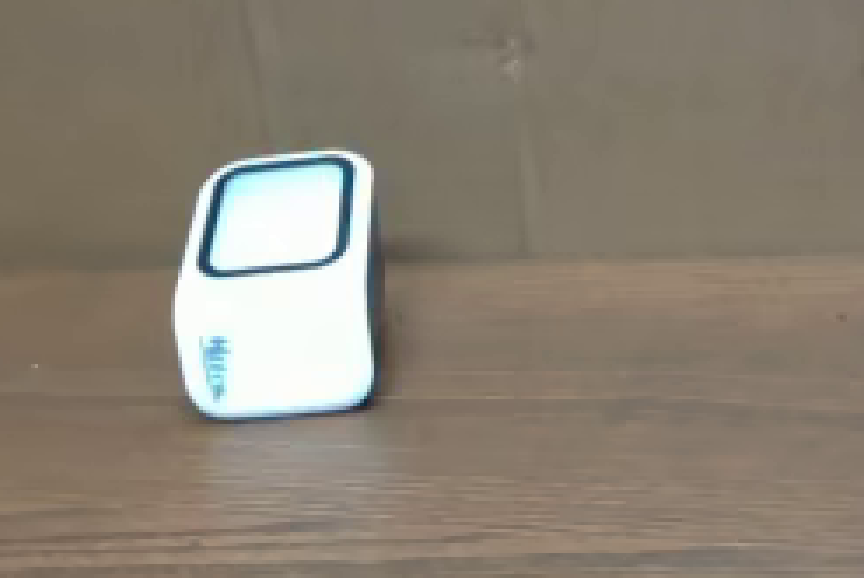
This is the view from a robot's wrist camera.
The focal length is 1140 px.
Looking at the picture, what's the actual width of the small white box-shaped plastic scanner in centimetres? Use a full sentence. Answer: The width of the small white box-shaped plastic scanner is 9.2 cm.
